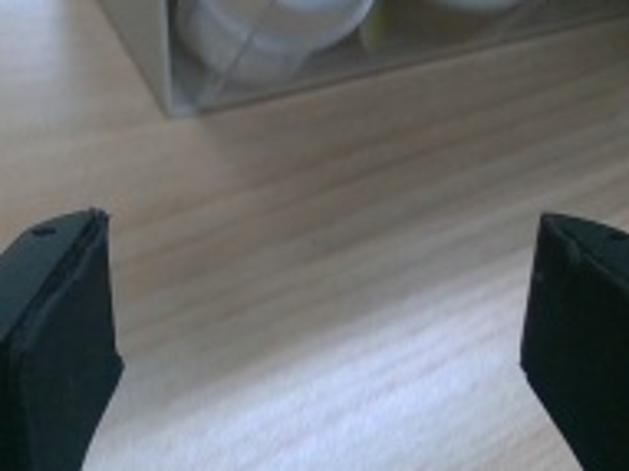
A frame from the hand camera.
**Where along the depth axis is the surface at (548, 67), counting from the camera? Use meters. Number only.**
0.281

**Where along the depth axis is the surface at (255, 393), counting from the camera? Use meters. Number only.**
0.172

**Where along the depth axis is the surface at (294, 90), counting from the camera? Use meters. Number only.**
0.244

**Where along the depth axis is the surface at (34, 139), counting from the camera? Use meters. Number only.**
0.211

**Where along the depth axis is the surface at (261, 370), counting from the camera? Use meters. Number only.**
0.176

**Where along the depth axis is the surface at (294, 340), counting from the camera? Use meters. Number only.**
0.184

